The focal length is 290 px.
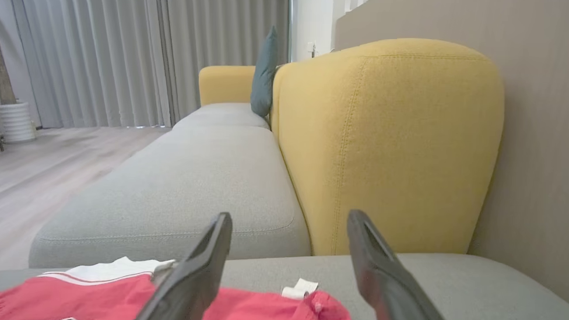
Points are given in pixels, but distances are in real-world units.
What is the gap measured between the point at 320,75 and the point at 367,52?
16.9 cm

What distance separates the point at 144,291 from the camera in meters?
0.303

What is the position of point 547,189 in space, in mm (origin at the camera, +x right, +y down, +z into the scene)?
(411, 45, 433)

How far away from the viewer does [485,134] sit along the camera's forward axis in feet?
1.574

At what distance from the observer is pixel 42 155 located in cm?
232.7

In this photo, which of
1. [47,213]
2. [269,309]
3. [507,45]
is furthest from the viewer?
[47,213]

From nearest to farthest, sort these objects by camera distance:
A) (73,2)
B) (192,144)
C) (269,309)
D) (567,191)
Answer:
(269,309) < (567,191) < (192,144) < (73,2)

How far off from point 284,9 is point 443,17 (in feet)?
10.143

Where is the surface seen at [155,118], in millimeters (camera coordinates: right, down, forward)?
(-1568, -504, 3596)

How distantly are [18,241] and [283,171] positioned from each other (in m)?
1.123

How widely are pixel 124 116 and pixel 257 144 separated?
304.7 centimetres

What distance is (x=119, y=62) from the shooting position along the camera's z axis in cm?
340.4

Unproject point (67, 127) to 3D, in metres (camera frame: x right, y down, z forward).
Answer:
(-2.630, -0.394, 3.512)

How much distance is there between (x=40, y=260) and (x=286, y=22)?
3.509 m

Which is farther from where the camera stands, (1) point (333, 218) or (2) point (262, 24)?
(2) point (262, 24)

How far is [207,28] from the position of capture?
11.260ft

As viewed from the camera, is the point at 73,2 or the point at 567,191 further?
the point at 73,2

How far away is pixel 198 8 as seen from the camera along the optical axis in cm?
336.7

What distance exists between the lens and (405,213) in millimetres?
501

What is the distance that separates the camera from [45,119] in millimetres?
3454

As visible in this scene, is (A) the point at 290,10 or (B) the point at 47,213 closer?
(B) the point at 47,213

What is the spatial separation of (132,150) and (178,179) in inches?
80.95

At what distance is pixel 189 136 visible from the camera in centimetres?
123.8
